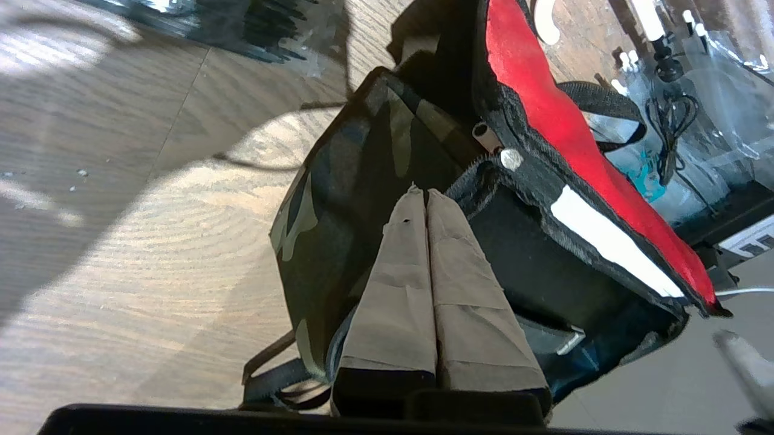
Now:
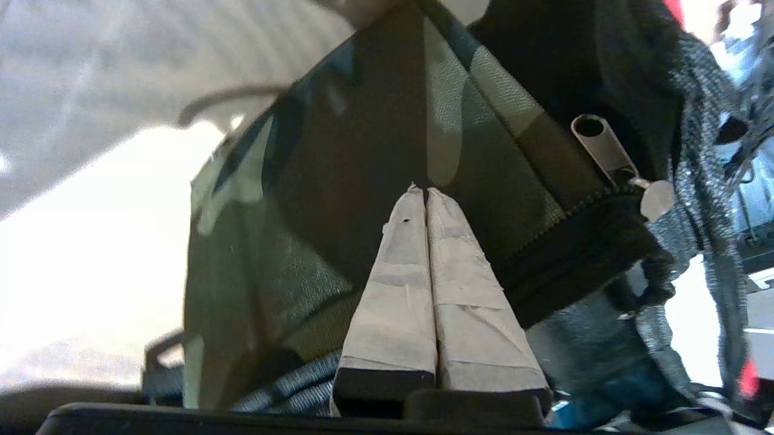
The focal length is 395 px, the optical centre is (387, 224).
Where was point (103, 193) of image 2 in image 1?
[225, 265]
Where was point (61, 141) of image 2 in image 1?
[205, 234]
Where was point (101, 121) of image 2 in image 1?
[229, 218]
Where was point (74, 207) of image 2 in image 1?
[207, 277]
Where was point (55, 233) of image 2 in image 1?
[194, 297]
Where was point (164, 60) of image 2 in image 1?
[268, 175]
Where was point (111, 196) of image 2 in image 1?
[230, 266]
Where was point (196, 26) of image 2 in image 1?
[286, 153]
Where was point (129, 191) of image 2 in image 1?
[242, 261]
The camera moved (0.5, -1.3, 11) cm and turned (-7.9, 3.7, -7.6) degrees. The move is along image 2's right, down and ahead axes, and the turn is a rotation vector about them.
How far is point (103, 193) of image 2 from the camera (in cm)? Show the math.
In image 1: (225, 265)
Lens distortion: small
Corrected for the turn = (225, 265) rotated by (7.9, -3.7, 7.6) degrees = (194, 187)
Parallax in x = 194 − 103 = 91 px
Pixels from centre = 194 − 387 = -193 px
Depth = (focal length × move right − pixels from centre × move ahead) / parallax = (395 × 0.5 − (-193) × 11) / 91 = (197.5 − (-2123)) / 91 = 2320.5 / 91 = 25.5 cm
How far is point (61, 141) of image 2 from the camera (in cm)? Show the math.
In image 1: (205, 234)
Lens distortion: small
Corrected for the turn = (205, 234) rotated by (7.9, -3.7, 7.6) degrees = (175, 152)
Parallax in x = 175 − 61 = 114 px
Pixels from centre = 175 − 387 = -212 px
Depth = (focal length × move right − pixels from centre × move ahead) / parallax = (395 × 0.5 − (-212) × 11) / 114 = (197.5 − (-2332)) / 114 = 2529.5 / 114 = 22.2 cm
